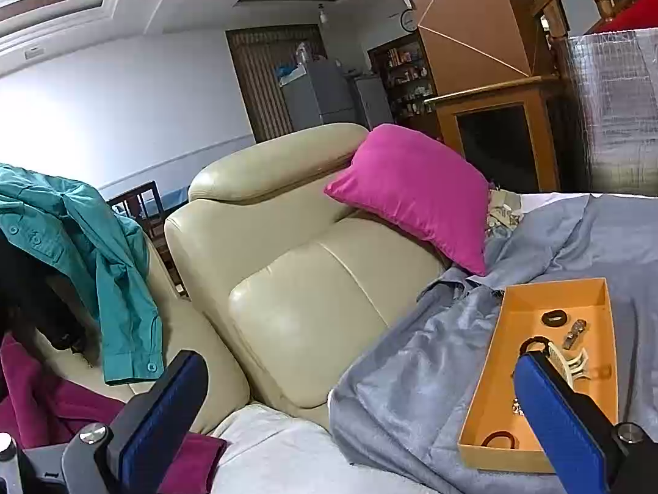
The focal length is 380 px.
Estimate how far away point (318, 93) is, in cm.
434.3
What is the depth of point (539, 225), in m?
0.88
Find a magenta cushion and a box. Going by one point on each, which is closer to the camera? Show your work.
Magenta cushion: at (404, 177), depth ≈ 81.0 cm
Box: at (583, 298), depth ≈ 60.5 cm
Comparison: 60.5 < 81.0
Closer to the camera: box
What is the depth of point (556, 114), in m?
1.12
